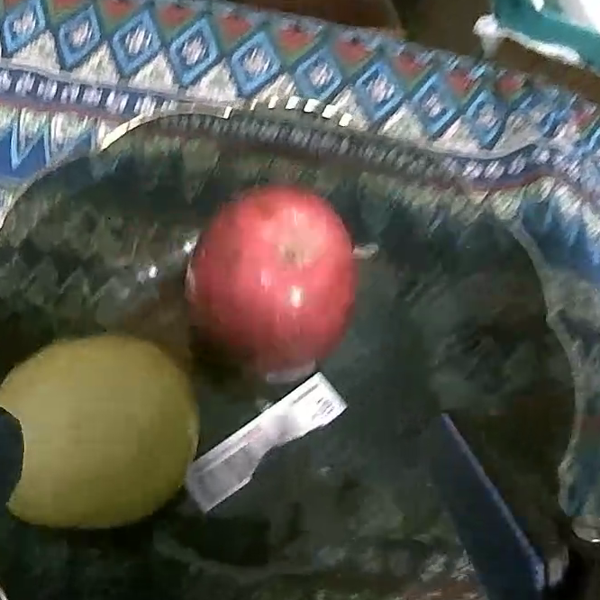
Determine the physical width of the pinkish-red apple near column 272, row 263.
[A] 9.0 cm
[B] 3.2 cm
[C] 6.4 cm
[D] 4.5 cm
C
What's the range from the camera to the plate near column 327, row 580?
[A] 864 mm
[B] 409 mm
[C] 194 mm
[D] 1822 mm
C
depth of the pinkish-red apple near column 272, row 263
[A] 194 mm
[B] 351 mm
A
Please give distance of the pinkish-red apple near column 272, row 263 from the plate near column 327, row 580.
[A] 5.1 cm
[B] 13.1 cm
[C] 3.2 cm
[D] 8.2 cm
B
